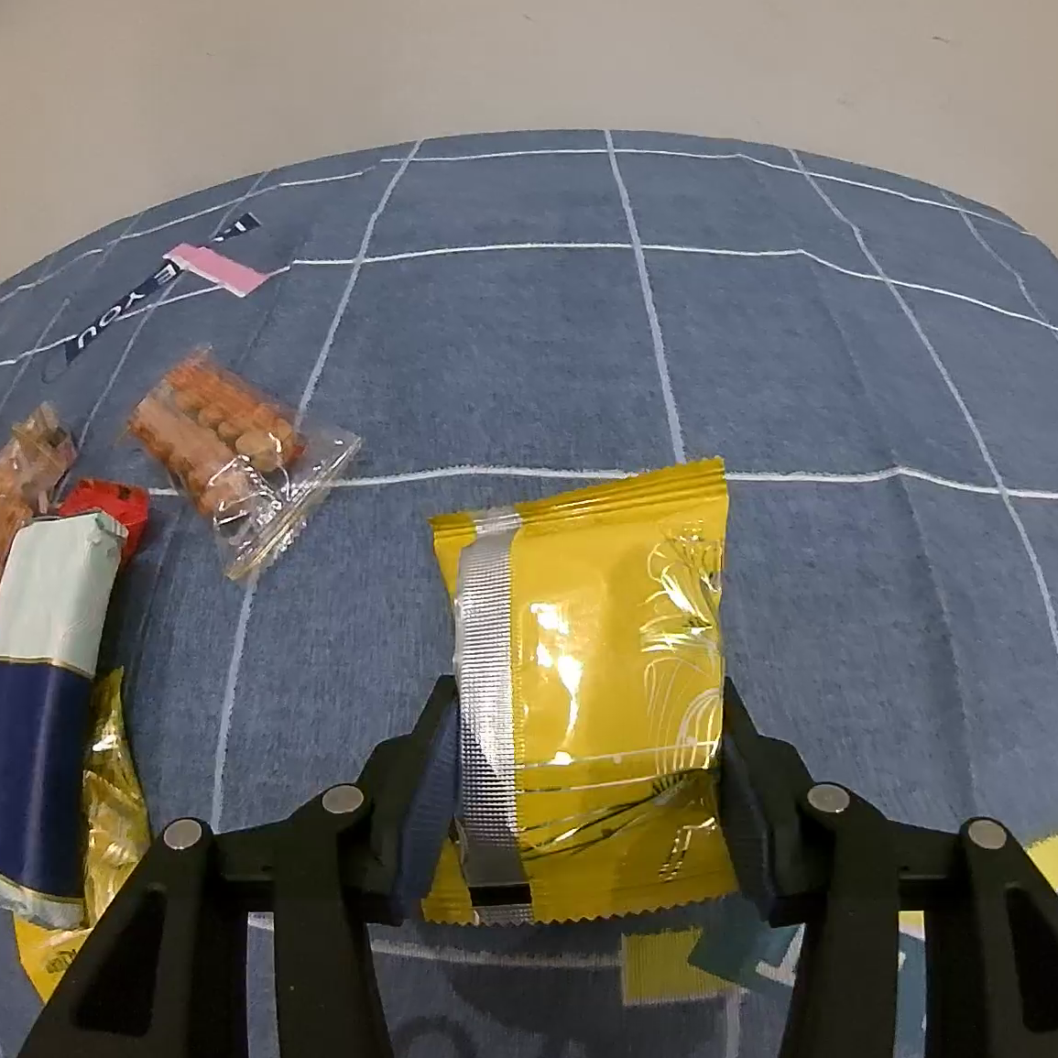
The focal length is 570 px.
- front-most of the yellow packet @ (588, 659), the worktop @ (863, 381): the yellow packet
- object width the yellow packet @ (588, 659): 5 centimeters
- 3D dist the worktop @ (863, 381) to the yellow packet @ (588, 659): 15 centimeters
